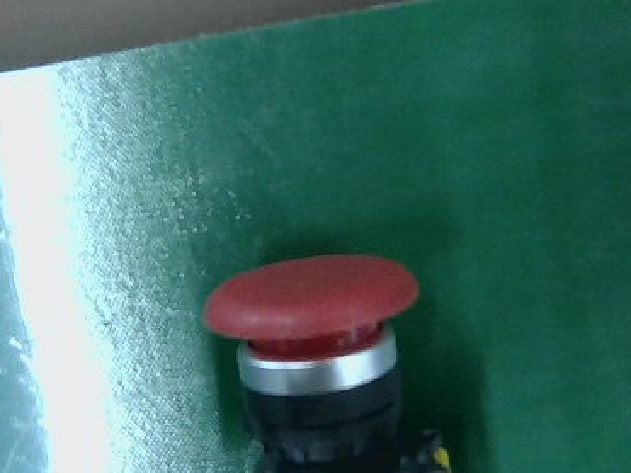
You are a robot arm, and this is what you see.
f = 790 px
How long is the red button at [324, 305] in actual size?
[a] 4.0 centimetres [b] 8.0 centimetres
[a]
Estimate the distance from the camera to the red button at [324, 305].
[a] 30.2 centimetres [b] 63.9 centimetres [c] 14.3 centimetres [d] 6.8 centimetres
[c]
